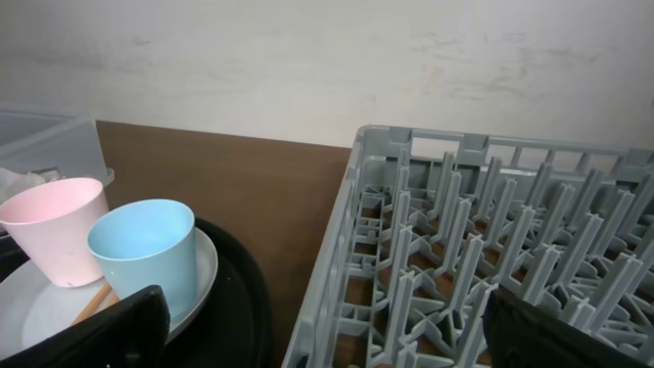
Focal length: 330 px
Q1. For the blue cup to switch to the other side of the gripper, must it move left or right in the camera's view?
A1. right

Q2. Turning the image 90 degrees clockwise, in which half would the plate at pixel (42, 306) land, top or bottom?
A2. top

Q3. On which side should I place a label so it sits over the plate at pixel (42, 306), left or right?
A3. left

